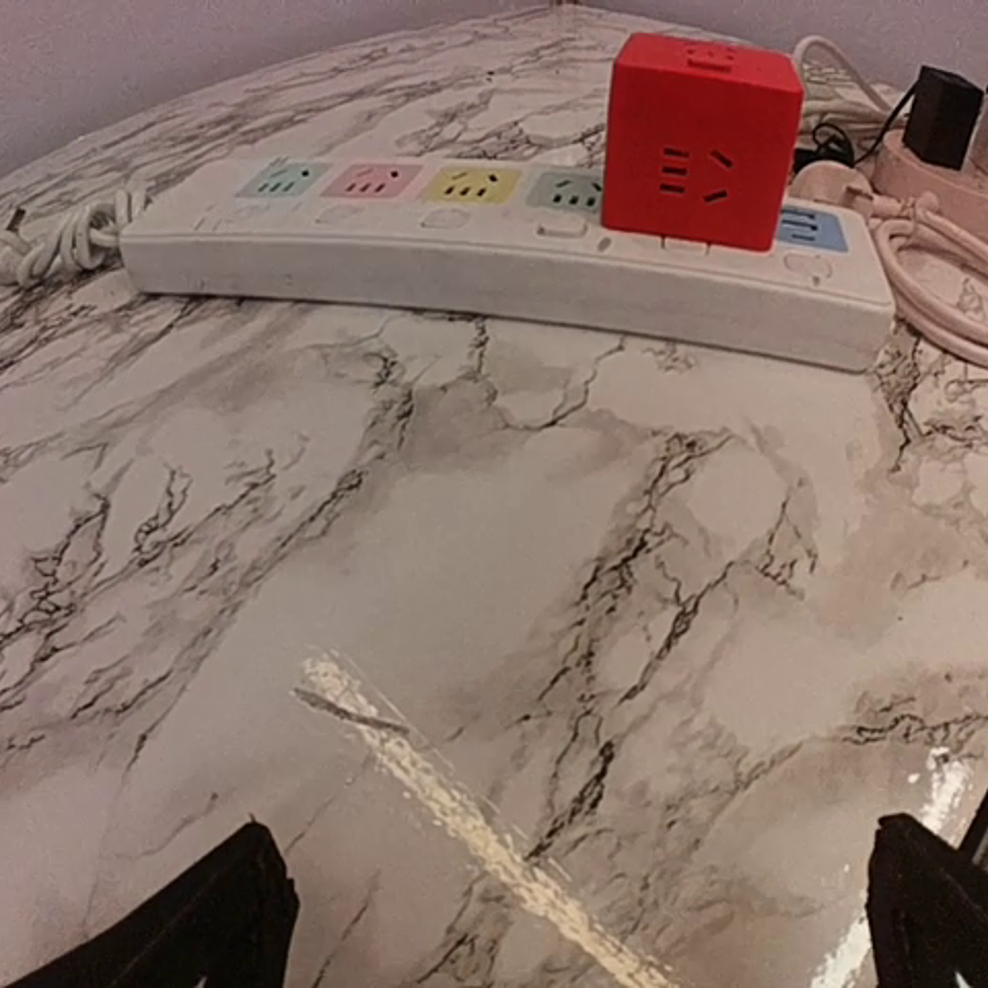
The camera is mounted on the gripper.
Input: Should a gripper that must stay clear of the black adapter avoid moving right from the red cube plug, as seen by the camera?
Output: Yes.
Input: Suppose the picture is rotated 270 degrees counterclockwise. Is the black adapter then in the bottom or top half?
Output: Bottom.
Input: Is it false that the black adapter is closer to the camera than the red cube plug?
Output: Yes.
Input: If a robot cleared objects in order of distance from the camera, farthest first, would the red cube plug be cleared before the black adapter?
Output: No.
Input: To shove the red cube plug toward the middle of the image, which side of it do you press on, right or left?
Output: Right.
